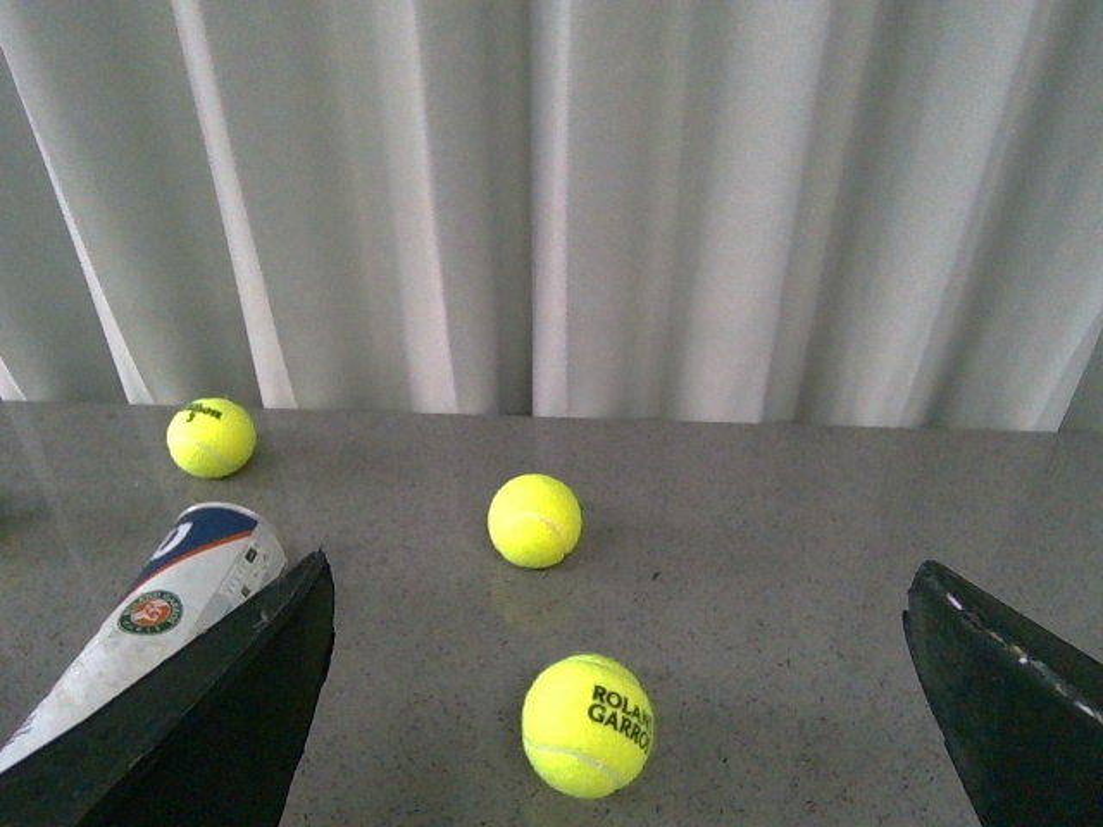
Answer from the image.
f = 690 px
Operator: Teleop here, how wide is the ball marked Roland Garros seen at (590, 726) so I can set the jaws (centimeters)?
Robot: 6.7cm
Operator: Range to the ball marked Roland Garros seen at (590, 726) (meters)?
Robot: 0.332m
